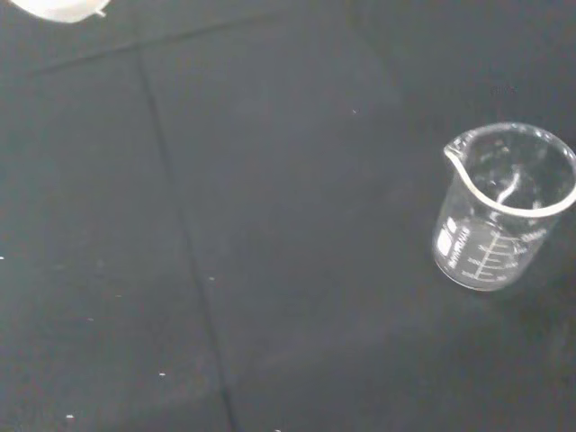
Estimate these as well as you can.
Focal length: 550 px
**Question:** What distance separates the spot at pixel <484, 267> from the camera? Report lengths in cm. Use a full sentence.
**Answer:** The z-distance from the camera to the spot at pixel <484, 267> is 35.4 cm.

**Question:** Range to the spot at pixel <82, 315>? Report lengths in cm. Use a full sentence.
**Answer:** The distance between the lens and the spot at pixel <82, 315> is 37.8 cm.

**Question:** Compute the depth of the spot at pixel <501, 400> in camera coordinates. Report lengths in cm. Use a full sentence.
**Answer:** The distance between the lens and the spot at pixel <501, 400> is 33.7 cm.

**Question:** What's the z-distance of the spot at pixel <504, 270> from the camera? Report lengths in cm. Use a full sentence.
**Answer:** Along the camera's viewing axis, the spot at pixel <504, 270> is 35.5 cm out.

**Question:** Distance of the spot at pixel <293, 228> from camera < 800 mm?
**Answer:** Yes

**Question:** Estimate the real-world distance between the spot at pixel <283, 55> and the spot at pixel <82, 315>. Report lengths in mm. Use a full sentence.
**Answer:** The Euclidean distance from the spot at pixel <283, 55> to the spot at pixel <82, 315> measures 294 mm.

